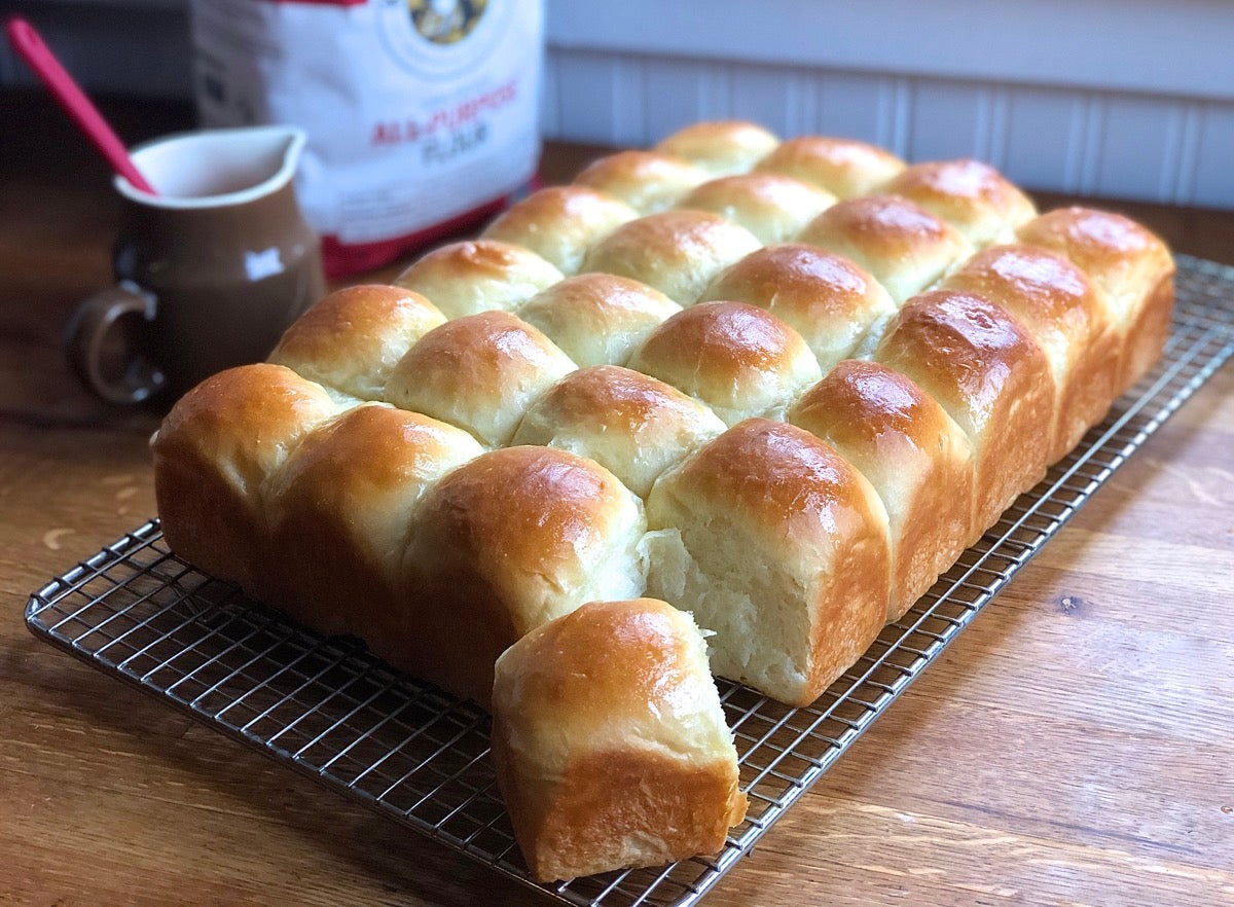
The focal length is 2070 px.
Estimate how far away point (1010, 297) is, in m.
0.663
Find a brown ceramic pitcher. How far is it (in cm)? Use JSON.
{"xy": [198, 264], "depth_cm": 70.9}
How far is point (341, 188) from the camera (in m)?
0.824
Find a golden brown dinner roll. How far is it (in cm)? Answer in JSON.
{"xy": [772, 556], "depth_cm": 54.7}
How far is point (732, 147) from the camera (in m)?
0.800
